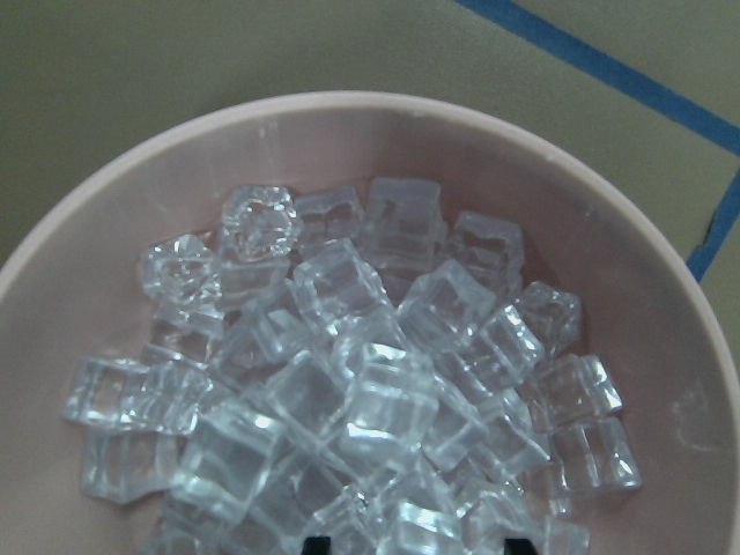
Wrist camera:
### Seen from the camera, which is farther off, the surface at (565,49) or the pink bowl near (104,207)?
surface at (565,49)

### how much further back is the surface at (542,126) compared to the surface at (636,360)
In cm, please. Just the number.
5.7

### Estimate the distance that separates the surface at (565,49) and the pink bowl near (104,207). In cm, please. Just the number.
18.2

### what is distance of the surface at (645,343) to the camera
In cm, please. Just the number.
15.4

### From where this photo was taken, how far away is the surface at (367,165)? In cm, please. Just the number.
16.2

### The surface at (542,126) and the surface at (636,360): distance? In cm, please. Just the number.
10.4

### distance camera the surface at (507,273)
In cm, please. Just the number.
17.5

